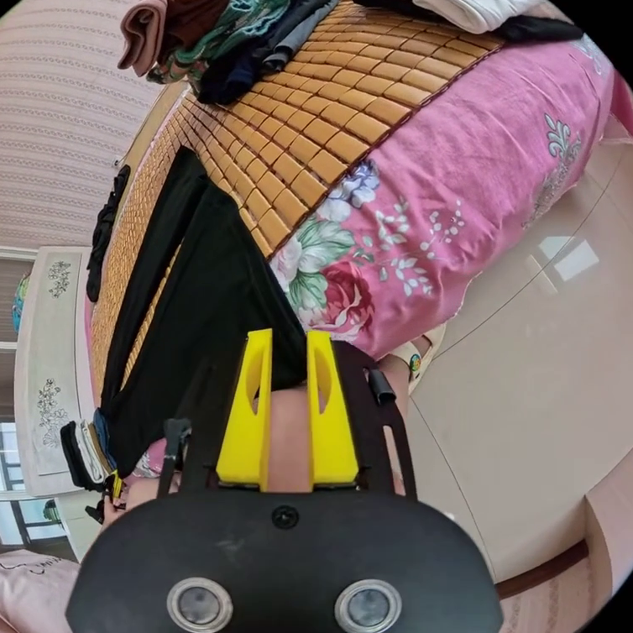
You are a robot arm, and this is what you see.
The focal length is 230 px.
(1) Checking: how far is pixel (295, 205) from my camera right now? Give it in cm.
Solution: About 17.7 cm from the camera.
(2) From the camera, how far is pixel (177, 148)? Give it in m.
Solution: 0.375 m or so.
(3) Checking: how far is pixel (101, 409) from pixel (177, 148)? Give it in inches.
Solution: The distance is about 37.3 in.
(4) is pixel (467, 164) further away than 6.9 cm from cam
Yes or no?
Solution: yes
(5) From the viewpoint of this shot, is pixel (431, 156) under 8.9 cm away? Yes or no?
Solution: no
